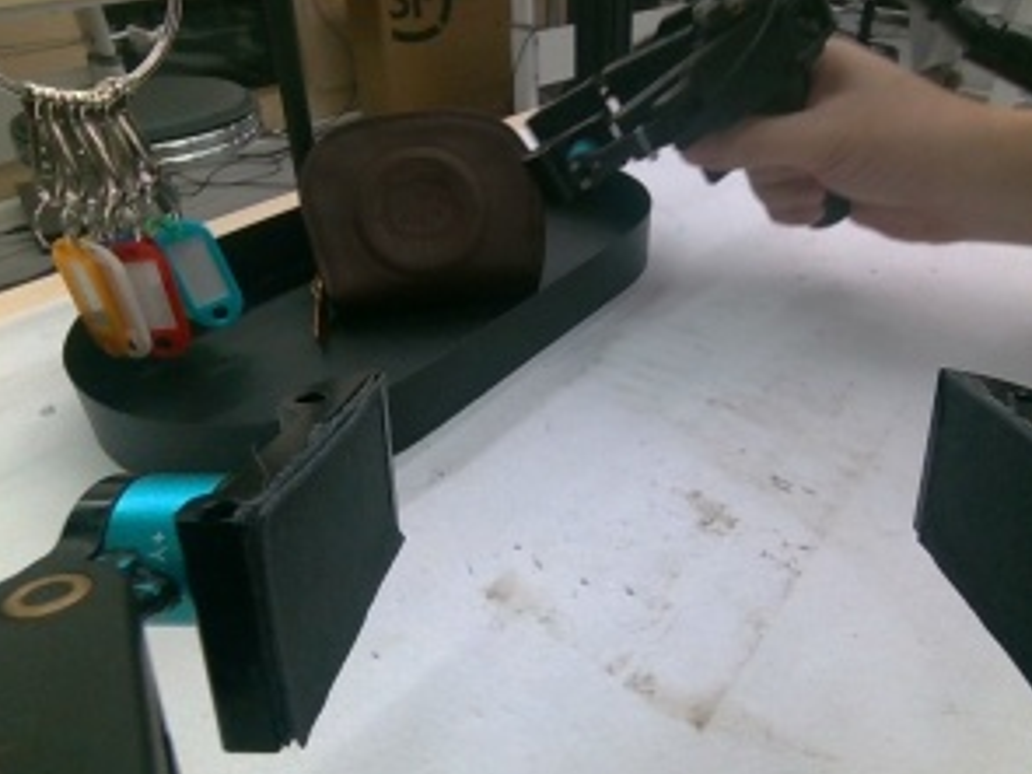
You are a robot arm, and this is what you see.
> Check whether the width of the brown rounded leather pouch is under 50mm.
No
